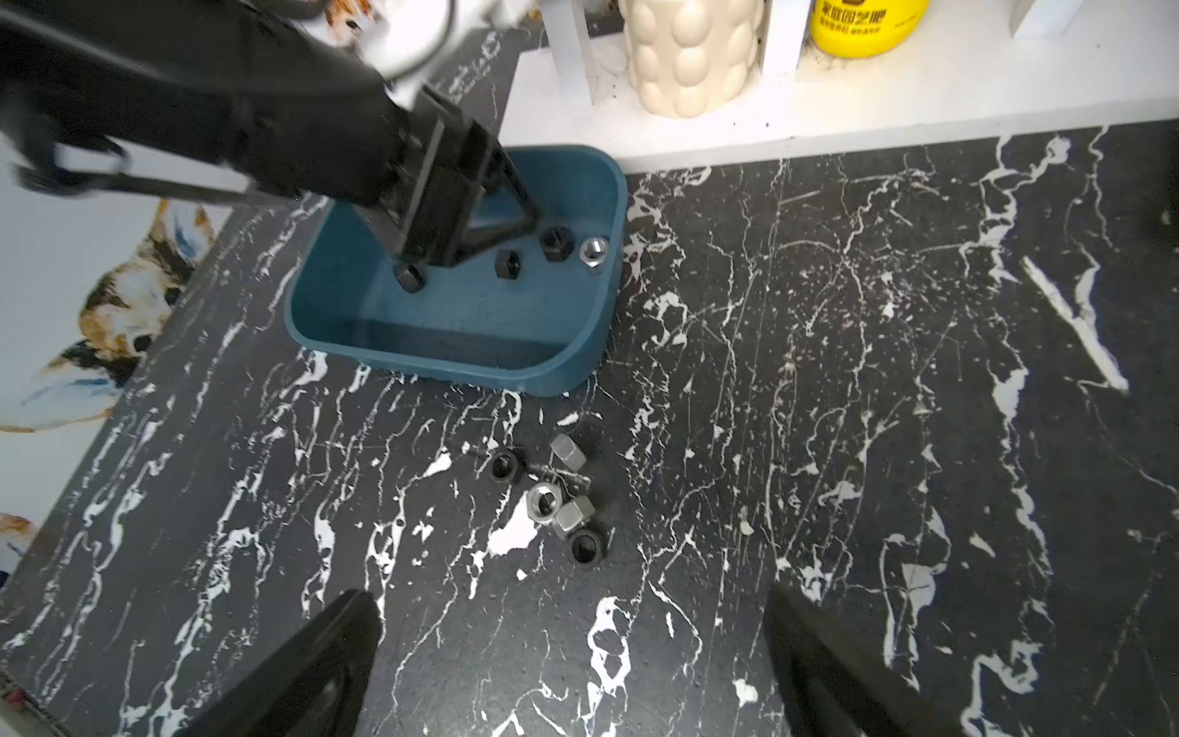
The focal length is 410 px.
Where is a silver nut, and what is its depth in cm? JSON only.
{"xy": [575, 513], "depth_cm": 23.7}
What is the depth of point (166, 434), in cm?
38.5
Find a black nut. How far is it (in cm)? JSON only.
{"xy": [559, 236], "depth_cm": 32.6}
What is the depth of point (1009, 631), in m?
0.189
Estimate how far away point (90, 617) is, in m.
0.332
